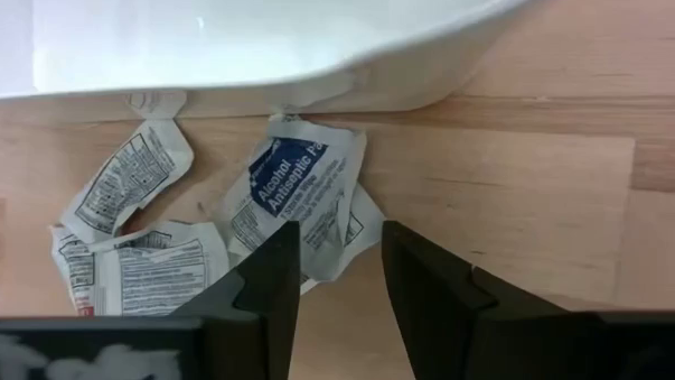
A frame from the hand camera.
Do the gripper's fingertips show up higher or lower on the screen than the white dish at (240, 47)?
In the camera image, the gripper's fingertips appear lower than the white dish at (240, 47).
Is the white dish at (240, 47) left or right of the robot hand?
Left, I think.
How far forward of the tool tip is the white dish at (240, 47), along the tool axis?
Around 3.6 cm forward.
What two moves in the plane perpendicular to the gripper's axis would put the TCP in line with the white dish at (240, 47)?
It's 3.6 cm left and 5.4 cm up.
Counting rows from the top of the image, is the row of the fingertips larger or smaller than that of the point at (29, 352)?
The row number is smaller for the fingertips.
